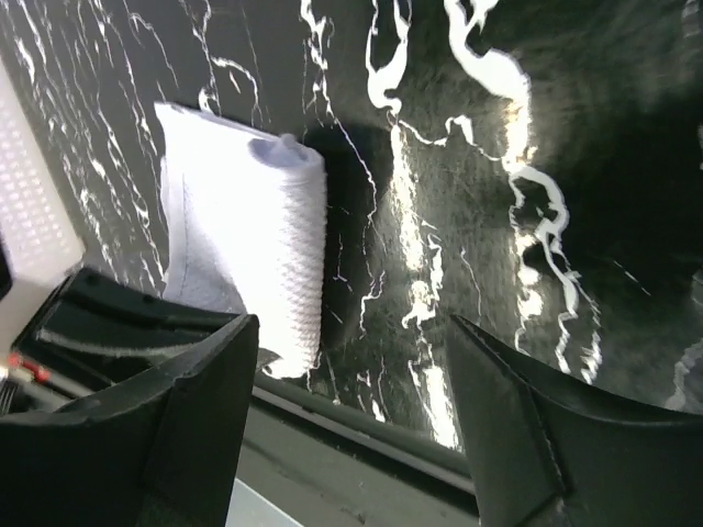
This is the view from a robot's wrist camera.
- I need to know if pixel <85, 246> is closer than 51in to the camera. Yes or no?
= yes
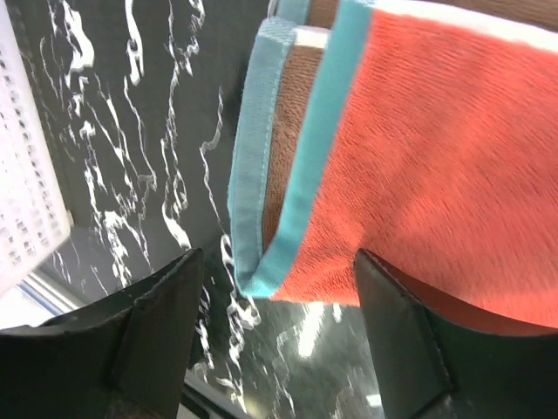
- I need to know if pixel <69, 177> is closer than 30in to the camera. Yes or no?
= yes
